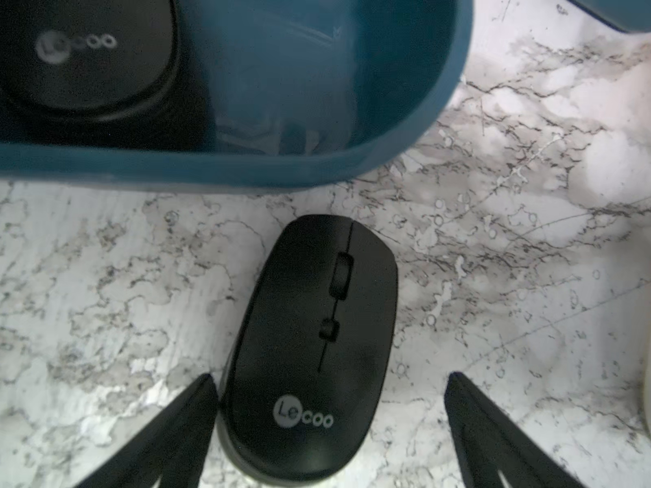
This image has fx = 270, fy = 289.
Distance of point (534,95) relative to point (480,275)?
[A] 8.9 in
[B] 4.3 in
B
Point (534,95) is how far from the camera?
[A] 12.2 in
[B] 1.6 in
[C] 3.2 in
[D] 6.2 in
D
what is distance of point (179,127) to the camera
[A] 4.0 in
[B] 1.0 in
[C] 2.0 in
A
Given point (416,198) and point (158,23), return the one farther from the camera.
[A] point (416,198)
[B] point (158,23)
A
